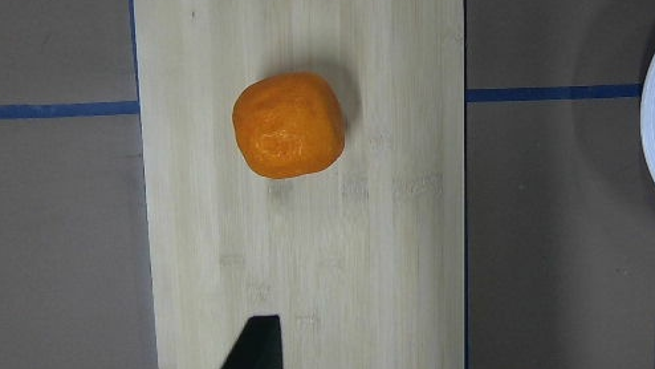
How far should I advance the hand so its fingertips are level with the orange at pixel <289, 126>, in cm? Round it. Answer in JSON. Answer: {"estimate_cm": 25}
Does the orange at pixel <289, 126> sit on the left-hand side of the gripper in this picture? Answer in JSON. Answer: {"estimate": true}
